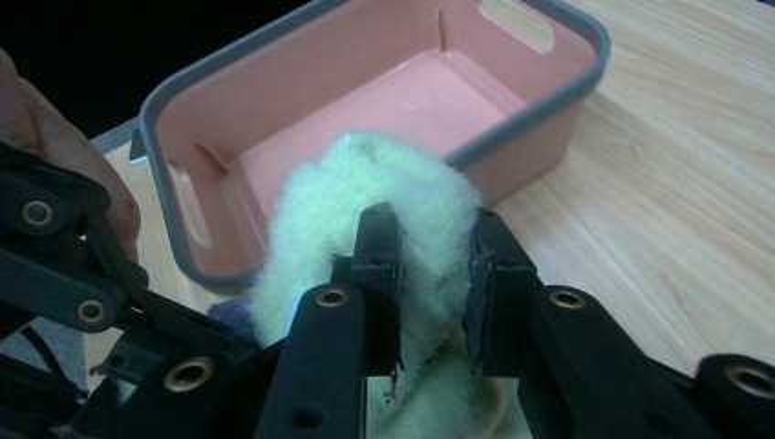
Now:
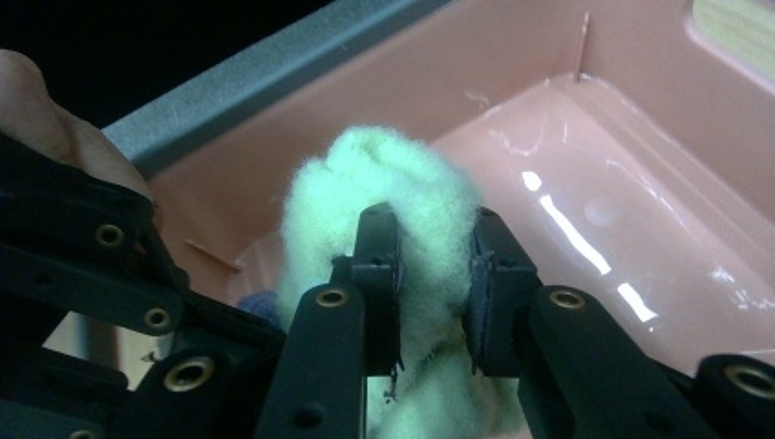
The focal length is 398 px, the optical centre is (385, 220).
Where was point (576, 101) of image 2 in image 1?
[440, 61]
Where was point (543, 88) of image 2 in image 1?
[422, 58]
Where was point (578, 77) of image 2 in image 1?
[442, 49]
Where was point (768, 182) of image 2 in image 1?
[526, 84]
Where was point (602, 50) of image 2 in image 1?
[449, 29]
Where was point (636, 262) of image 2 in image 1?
[469, 136]
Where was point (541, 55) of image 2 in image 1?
[417, 34]
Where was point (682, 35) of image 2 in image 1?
[477, 12]
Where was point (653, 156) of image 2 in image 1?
[480, 85]
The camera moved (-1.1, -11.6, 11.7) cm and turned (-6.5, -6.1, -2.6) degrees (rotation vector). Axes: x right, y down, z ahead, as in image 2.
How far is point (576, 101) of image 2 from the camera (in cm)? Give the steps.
Same point in image 1: (440, 61)
Lens distortion: small
Without the rotation = (440, 61) rotated by (6.5, 6.1, 2.6) degrees = (497, 5)
Disparity in y = 5 - 101 = -96 px
Pixels from centre = 5 - 220 = -215 px
Depth = (focal length * move down - pixels from centre * move ahead) / disparity = (398 * (-11.6) - (-215) * 11.7) / (-96) = (-4616.8 - (-2515.5)) / (-96) = -2101.3 / (-96) = 21.9 cm
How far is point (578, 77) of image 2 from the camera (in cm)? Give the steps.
Same point in image 1: (442, 49)
Lens distortion: small
Without the rotation = (442, 49) rotated by (6.5, 6.1, 2.6) degrees = (500, -8)
Disparity in y = -8 - 77 = -85 px
Pixels from centre = -8 - 220 = -228 px
Depth = (focal length * move down - pixels from centre * move ahead) / disparity = (398 * (-11.6) - (-228) * 11.7) / (-85) = (-4616.8 - (-2667.6)) / (-85) = -1949.2 / (-85) = 22.9 cm
